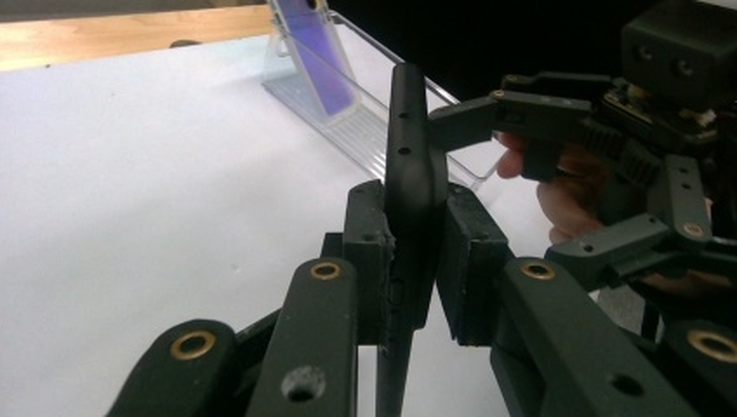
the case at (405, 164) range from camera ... 0.090 meters
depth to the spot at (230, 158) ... 0.325 meters
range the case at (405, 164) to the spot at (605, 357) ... 0.055 meters
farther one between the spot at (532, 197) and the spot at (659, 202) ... the spot at (532, 197)
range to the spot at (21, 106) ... 0.284 meters
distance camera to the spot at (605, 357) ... 0.050 meters
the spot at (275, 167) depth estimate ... 0.338 meters
